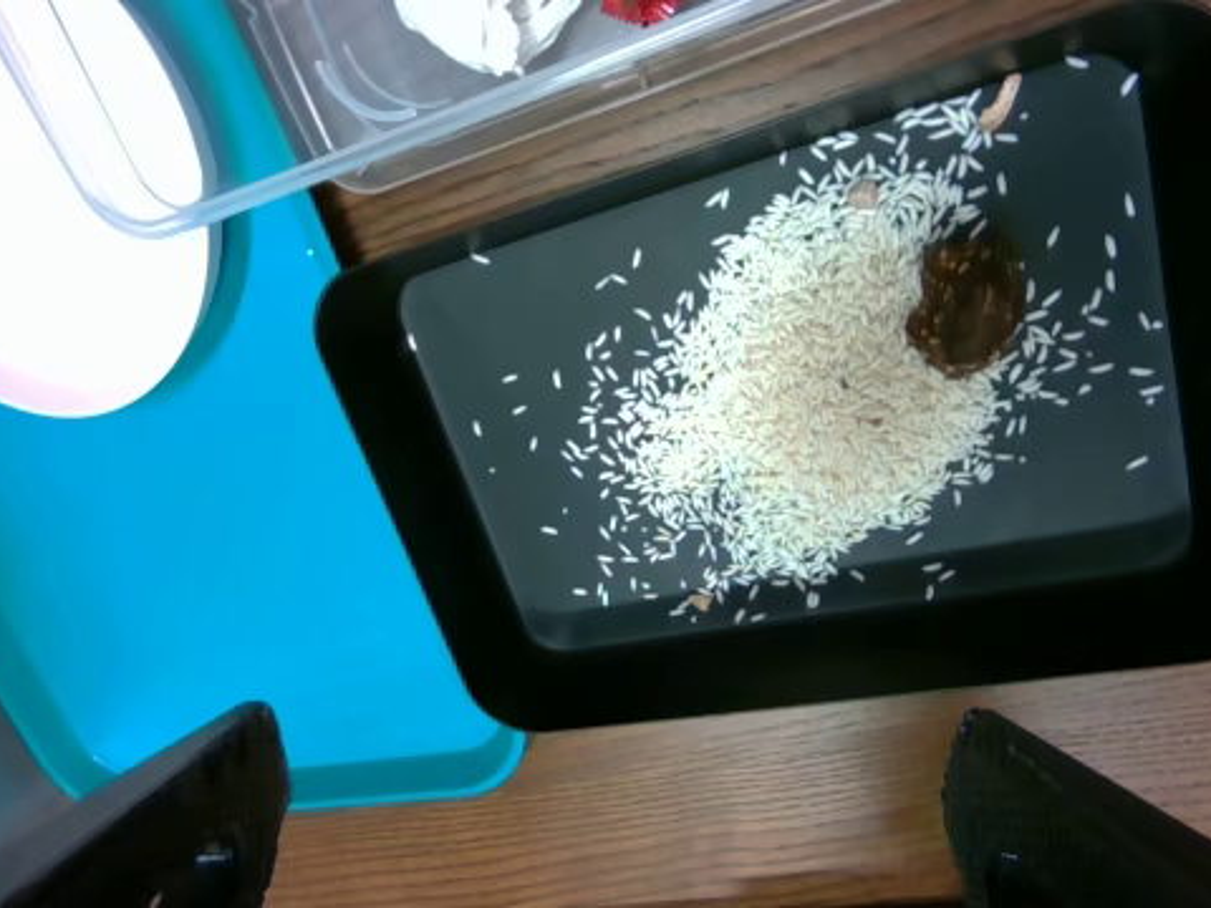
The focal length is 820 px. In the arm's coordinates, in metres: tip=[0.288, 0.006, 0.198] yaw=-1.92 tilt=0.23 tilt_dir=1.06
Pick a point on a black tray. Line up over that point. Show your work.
Black tray: pixel (1131, 578)
Where the gripper would land: (751, 330)
Error right in the picture ~ 0.135 m
Error up in the picture ~ -0.079 m
Picture right, in the arm's axes = (cos(yaw), sin(yaw)) = (cos(-1.92), sin(-1.92)) = (-0.342, -0.940)
Picture up, in the arm's axes = (-sin(yaw), cos(yaw)) = (0.940, -0.342)
Move = error right * picture right + error up * picture up = 0.135 * (-0.342, -0.940) + (-0.079) * (0.940, -0.342) = (-0.120, -0.100) m
Goal = tip + move = (0.288, 0.006) + (-0.120, -0.100) = (0.168, -0.094) m
Length of the move = sqrt((-0.120)**2 + (-0.100)**2) = 0.156 m
Lined up before moving (within 0.02 m)? 0.156 >= 0.02, so no
